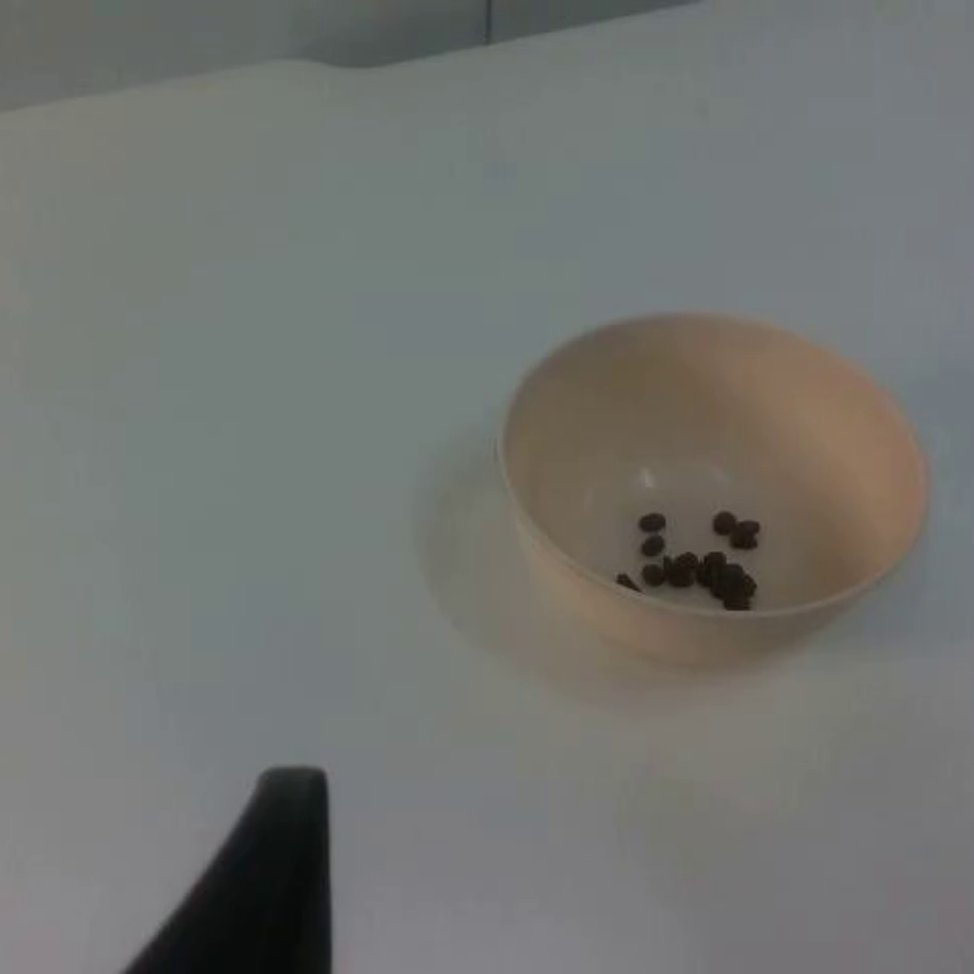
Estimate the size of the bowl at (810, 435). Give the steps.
Actual size ≈ 14.5 cm
Opposite edges: (520, 535), (913, 434)
Apparent size = √((913 − 520)² + (535 − 434)²) = 406 px
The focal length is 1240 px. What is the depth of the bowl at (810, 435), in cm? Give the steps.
Depth = focal length × actual size ÷ apparent size = 1240 × 14.5 ÷ 406 = 44.3 cm
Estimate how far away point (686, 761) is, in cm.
43.5
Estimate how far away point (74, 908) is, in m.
0.407
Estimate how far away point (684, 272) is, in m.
0.607
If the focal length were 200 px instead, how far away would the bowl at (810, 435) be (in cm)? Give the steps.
Depth = focal length × actual size ÷ apparent size = 200 × 14.5 ÷ 406 = 7.1 cm
